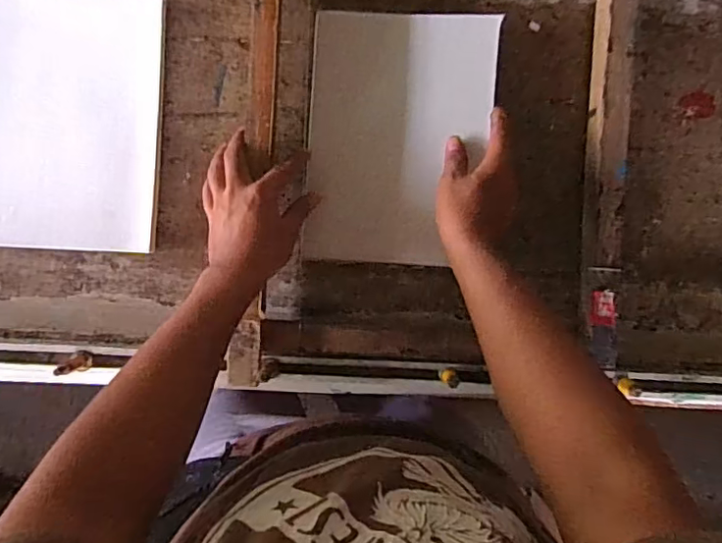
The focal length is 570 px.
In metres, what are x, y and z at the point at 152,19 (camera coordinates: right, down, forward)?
(-0.218, -0.264, 0.595)

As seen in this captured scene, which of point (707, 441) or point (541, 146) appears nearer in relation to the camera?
point (541, 146)

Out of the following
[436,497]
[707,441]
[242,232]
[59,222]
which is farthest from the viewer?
[707,441]

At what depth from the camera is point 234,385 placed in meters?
0.570

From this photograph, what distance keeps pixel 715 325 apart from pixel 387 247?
384mm

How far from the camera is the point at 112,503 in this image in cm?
39.0

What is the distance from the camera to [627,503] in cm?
37.7

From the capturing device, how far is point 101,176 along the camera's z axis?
1.994ft

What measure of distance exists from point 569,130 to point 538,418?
0.337 m

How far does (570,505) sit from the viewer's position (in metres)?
0.407

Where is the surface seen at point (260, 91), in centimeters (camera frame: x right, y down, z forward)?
(-10.2, -18.2, 57.6)

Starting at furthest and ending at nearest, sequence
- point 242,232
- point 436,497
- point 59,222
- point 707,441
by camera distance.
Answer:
point 707,441 > point 59,222 > point 242,232 > point 436,497

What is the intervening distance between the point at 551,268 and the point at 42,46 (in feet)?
1.944

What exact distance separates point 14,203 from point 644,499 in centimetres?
62.9

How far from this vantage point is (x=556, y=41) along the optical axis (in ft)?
2.077

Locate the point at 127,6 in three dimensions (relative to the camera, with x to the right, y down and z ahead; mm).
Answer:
(-244, -276, 591)

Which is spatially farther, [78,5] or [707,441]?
[707,441]

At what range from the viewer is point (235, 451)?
2.098ft

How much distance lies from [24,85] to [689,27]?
722mm

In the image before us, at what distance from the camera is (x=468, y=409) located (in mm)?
764

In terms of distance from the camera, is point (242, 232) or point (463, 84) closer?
point (242, 232)

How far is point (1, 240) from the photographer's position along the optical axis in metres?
0.601

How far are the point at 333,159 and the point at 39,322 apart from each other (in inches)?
14.28
